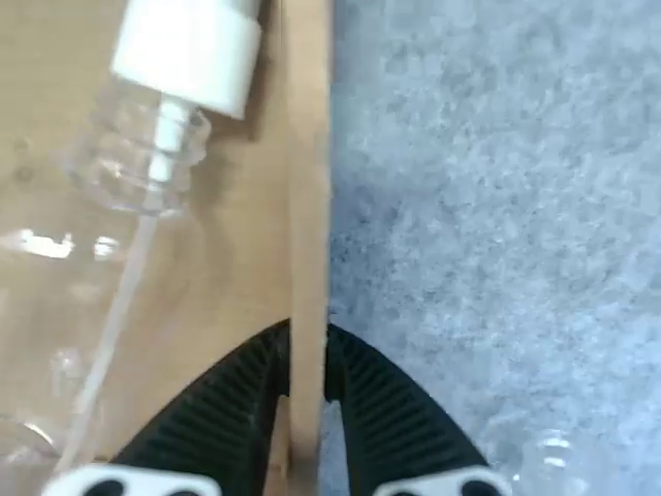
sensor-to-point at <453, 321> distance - 0.121 m
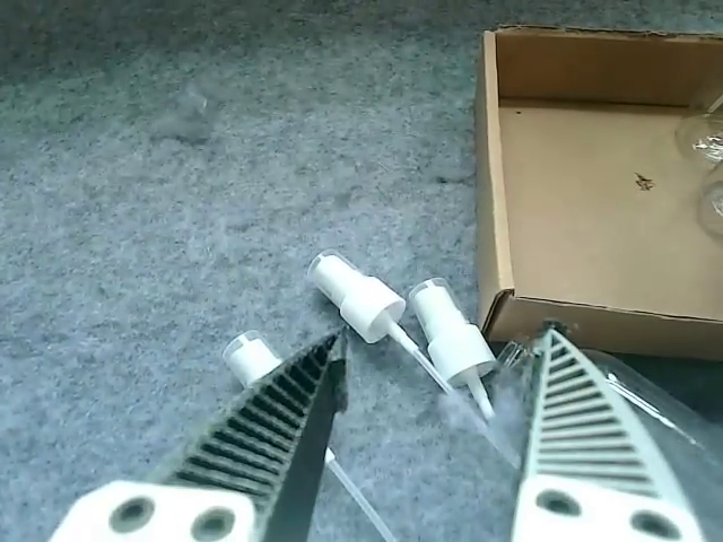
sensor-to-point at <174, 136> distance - 0.281 m
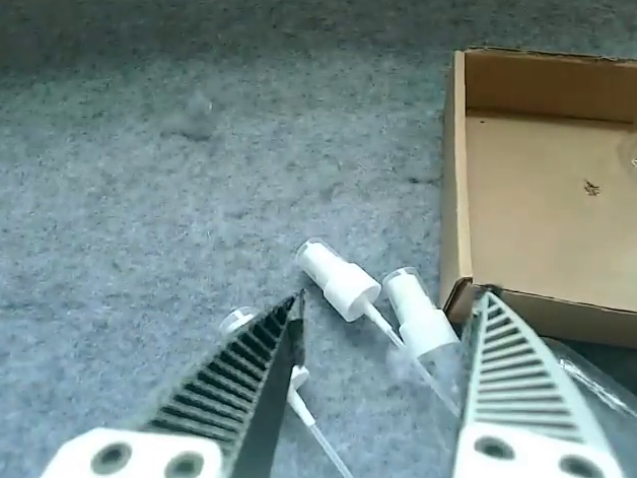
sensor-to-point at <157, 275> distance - 0.236 m
